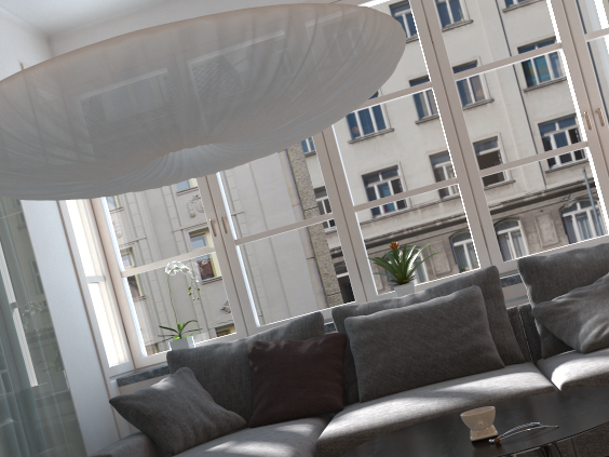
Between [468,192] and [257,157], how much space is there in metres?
2.16

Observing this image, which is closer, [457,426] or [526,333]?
[457,426]

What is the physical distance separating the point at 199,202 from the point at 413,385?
60.1 metres

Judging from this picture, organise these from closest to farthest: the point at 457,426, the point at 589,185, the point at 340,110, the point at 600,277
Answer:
the point at 457,426 → the point at 340,110 → the point at 600,277 → the point at 589,185

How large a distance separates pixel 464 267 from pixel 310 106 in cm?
5719

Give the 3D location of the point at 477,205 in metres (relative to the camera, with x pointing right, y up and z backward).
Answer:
(0.92, 0.12, -5.14)

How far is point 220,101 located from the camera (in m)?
2.47

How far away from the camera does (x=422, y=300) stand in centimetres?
456

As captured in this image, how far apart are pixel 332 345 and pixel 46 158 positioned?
2189mm

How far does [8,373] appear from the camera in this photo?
388 cm

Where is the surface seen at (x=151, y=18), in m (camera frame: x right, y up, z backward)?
(-0.86, 1.17, -5.45)

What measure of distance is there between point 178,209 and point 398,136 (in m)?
15.4

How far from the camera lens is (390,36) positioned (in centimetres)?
271

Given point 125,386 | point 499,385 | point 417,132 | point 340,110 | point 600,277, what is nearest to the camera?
point 340,110

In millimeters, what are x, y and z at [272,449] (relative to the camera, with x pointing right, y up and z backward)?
(-119, -832, -3534)

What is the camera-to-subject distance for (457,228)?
2333 inches

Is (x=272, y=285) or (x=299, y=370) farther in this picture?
(x=272, y=285)

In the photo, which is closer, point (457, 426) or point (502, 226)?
point (457, 426)

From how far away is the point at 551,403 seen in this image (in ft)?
8.96

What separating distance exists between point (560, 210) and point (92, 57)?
186 ft

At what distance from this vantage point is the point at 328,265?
61.2 m

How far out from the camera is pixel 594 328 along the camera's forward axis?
13.2ft

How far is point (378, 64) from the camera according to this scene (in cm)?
278
